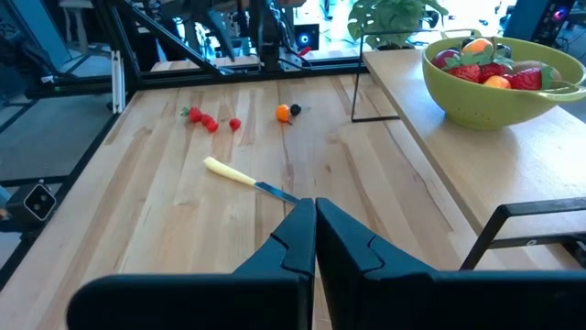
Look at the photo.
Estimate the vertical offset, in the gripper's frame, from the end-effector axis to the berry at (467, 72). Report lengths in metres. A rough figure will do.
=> 0.04 metres up.
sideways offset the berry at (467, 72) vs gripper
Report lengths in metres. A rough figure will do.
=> 0.17 metres right.
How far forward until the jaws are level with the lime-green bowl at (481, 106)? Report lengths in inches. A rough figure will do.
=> Roughly 8 inches.
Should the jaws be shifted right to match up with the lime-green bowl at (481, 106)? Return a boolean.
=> True
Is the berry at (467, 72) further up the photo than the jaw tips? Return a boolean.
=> True.
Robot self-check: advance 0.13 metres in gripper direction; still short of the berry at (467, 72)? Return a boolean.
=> True
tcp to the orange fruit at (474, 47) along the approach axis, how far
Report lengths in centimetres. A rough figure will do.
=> Roughly 24 centimetres.
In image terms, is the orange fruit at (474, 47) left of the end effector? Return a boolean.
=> False
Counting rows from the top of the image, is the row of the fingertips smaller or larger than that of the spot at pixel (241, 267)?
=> Smaller.
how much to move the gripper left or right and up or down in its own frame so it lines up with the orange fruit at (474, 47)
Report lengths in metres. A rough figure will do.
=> 0.18 metres right, 0.06 metres up.
